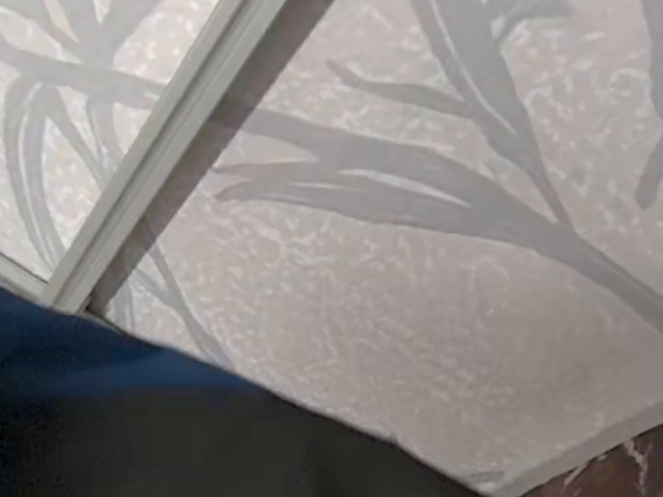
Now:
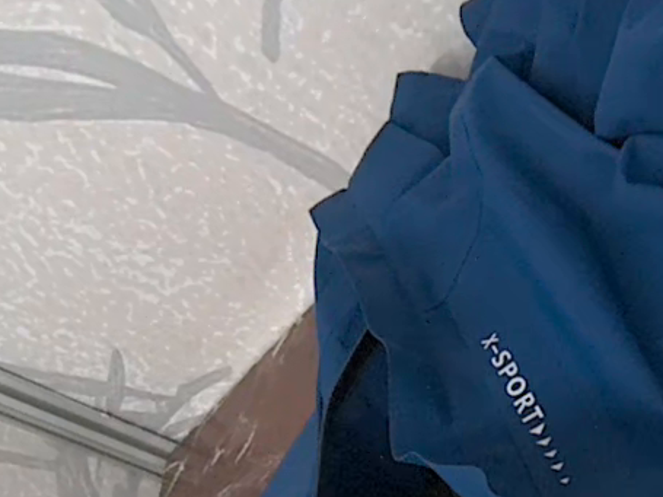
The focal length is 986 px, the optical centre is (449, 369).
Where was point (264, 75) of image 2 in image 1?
[629, 218]
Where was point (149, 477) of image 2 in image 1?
out of view
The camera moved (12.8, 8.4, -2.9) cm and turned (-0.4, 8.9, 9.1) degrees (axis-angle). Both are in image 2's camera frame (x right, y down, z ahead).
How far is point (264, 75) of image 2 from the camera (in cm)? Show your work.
Match in image 1: (629, 218)
Lens distortion: small, but non-square pixels can throw off triangulation
Estimated depth ≈ 67.9 cm
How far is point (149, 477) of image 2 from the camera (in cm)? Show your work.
Match in image 1: out of view, so can't triangulate
Estimated depth ≈ 100.0 cm
